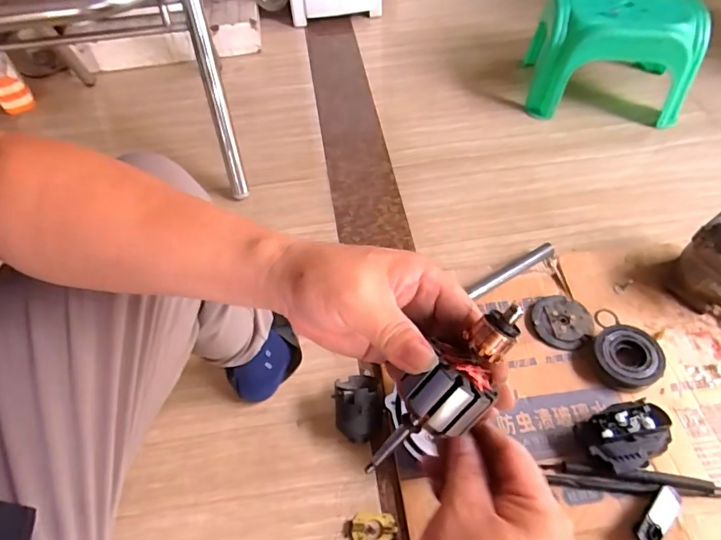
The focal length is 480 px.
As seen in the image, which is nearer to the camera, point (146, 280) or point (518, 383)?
point (146, 280)

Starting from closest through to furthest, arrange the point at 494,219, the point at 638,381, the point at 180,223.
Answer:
the point at 180,223, the point at 638,381, the point at 494,219

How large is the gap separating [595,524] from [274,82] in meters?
1.27

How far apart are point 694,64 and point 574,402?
0.93 metres

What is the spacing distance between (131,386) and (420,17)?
1.62m

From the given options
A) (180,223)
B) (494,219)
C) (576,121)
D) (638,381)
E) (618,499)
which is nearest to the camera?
(180,223)

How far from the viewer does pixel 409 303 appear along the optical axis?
0.29m

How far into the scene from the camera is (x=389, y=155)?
117.3cm

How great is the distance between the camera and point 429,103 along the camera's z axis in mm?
1288

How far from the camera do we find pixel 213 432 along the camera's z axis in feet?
2.53

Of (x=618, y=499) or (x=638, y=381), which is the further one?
(x=638, y=381)

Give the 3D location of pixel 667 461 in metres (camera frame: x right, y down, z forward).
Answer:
(0.447, 0.279, 0.700)

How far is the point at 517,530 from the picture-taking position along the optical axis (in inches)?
9.17

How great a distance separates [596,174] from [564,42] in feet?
1.21

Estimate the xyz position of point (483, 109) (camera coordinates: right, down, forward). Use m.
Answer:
(0.329, -0.429, 1.286)

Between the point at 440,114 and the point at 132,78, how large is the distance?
0.89 m

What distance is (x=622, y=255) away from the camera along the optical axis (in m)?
0.96

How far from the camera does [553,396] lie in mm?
780

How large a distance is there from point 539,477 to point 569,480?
1.707 feet

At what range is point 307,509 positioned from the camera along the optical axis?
70.1 cm

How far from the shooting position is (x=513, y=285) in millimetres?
903

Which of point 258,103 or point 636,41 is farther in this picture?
point 258,103

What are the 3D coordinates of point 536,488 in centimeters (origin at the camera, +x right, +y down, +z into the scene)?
(9.2, 11.4, 25.1)
